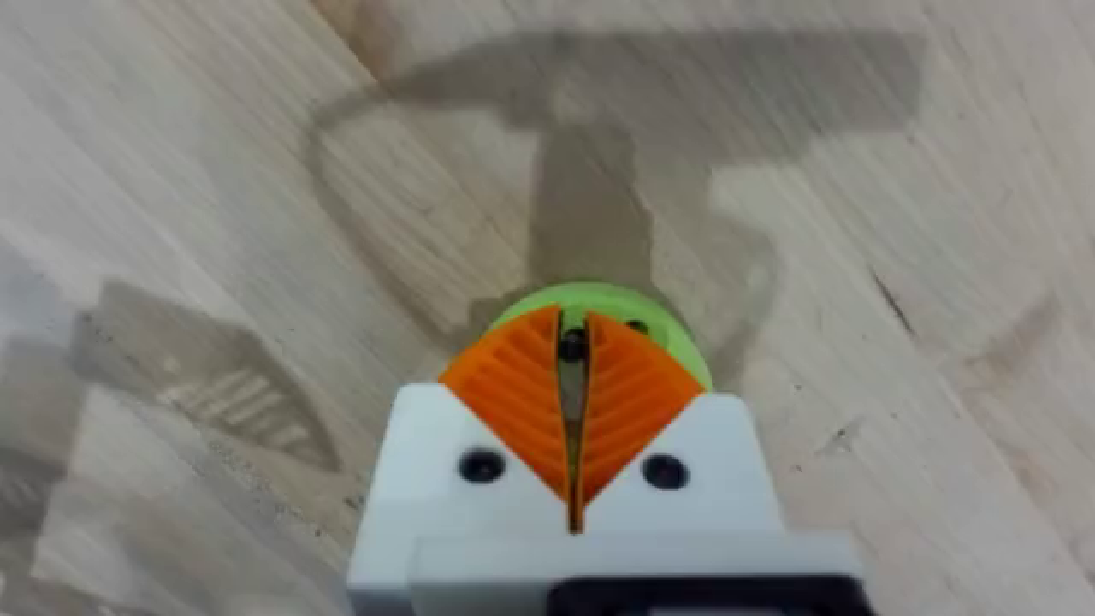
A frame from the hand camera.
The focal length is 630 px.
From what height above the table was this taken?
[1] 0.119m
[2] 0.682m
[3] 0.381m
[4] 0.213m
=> [4] 0.213m
